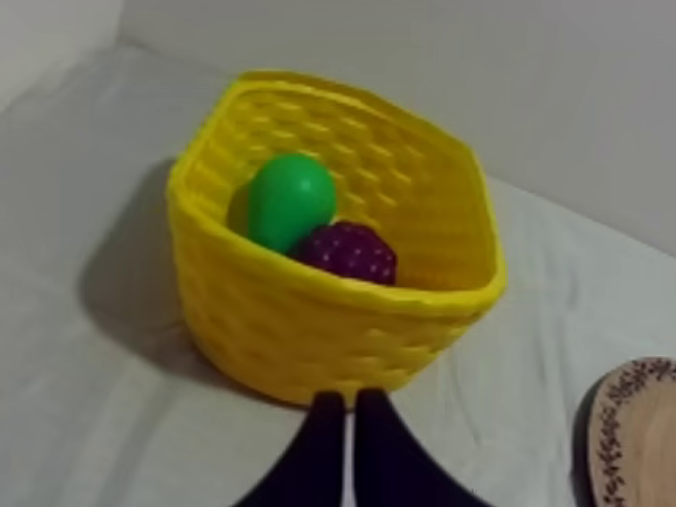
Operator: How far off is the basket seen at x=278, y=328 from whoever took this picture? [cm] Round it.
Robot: 29 cm
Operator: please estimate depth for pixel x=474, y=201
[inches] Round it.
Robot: 15 in
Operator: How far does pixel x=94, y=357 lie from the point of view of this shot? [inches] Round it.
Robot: 13 in
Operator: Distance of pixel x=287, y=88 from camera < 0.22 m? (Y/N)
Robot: N
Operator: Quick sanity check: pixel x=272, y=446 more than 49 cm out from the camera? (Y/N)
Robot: N
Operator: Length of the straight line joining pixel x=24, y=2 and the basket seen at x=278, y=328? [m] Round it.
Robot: 0.40 m
